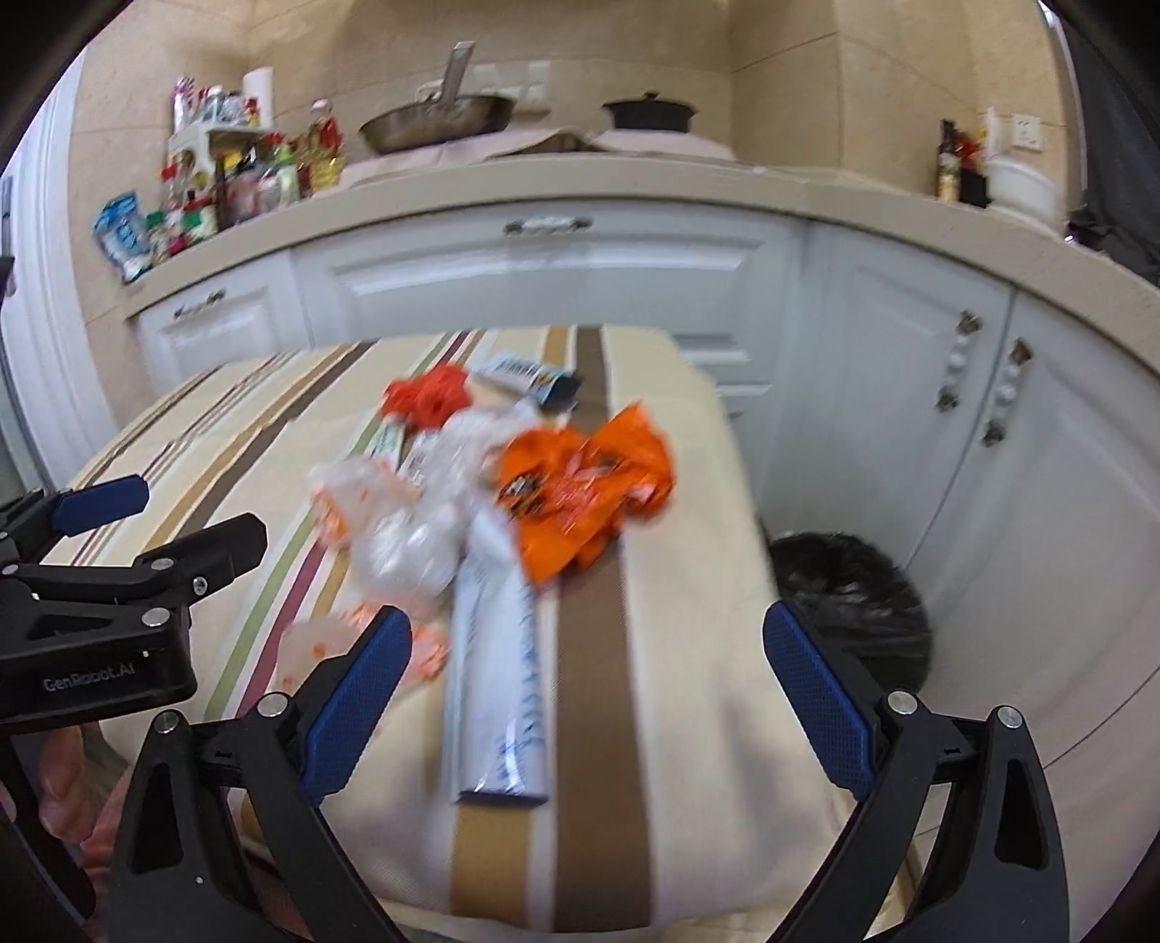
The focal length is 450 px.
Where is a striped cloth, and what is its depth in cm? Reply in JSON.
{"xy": [694, 800], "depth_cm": 11.5}
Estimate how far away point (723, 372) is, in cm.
72.2
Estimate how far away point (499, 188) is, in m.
0.48
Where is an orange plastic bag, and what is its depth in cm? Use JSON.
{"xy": [570, 489], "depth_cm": 19.6}
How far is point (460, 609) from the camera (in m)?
0.16
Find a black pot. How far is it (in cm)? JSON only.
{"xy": [650, 112], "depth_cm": 62.0}
